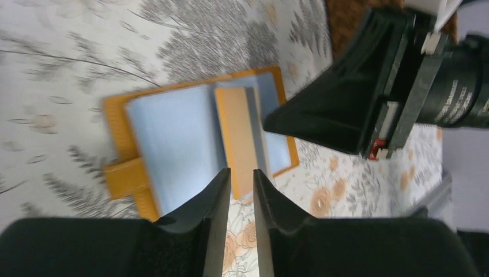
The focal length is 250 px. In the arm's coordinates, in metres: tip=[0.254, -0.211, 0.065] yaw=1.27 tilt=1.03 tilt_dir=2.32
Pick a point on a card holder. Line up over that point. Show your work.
Card holder: pixel (173, 144)
Spot straight below the gripper: (202, 164)
Error right in the image ~ -0.023 m
Error up in the image ~ 0.016 m
Image right, in the arm's axes = (cos(yaw), sin(yaw)) = (cos(1.27), sin(1.27)) = (0.296, 0.955)
Image up, in the arm's axes = (-sin(yaw), cos(yaw)) = (-0.955, 0.296)
Move = error right * image right + error up * image up = -0.023 * (0.296, 0.955) + 0.016 * (-0.955, 0.296) = (-0.022, -0.017) m
New position = tip + move = (0.254, -0.211) + (-0.022, -0.017) = (0.232, -0.228) m
Length of the move = sqrt((-0.022)**2 + (-0.017)**2) = 0.028 m
Lined up already (within 0.02 m)? 0.028 >= 0.02, so no
